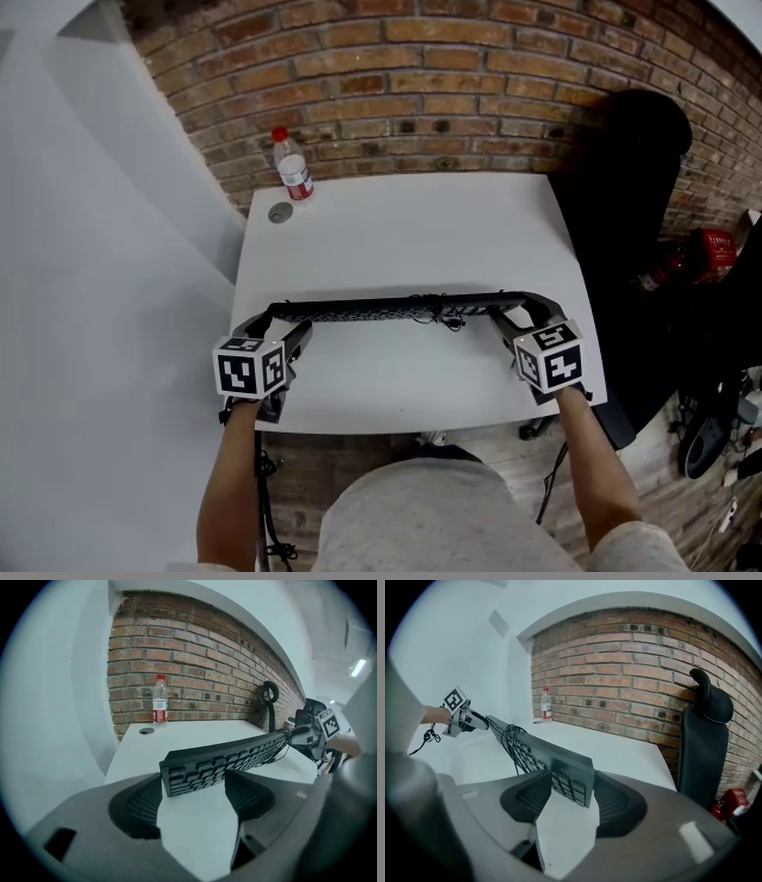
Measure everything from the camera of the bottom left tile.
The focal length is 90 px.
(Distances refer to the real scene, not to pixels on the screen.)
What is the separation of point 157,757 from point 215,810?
191mm

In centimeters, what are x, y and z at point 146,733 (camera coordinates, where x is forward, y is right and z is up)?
(34.5, -16.9, -1.2)

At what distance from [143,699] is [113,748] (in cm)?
29.5

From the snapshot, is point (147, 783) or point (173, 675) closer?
point (147, 783)

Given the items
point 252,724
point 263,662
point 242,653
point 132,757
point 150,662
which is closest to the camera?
point 132,757

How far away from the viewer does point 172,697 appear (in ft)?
1.409

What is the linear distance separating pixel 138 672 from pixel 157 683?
0.123 metres

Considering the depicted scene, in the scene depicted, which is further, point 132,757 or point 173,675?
point 173,675

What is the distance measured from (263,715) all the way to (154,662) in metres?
1.050

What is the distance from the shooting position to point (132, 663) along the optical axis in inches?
11.86

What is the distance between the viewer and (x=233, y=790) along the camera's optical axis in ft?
0.223

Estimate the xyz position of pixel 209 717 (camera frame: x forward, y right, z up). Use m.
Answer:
(0.555, 0.133, 0.087)

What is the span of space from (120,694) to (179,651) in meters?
0.339

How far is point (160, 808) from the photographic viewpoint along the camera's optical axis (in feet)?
0.411

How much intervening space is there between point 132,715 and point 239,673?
684 mm

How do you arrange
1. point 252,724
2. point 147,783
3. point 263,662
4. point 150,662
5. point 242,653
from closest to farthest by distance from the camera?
point 147,783 < point 150,662 < point 242,653 < point 263,662 < point 252,724

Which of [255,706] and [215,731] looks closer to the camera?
[215,731]

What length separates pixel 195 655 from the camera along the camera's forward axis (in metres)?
0.367

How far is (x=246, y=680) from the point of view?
1.726 feet

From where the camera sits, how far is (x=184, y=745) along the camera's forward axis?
0.305 metres

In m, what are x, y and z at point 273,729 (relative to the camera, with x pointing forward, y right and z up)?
(0.438, 0.538, 0.005)

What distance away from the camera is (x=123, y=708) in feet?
1.220

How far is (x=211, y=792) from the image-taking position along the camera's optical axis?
16.0 cm
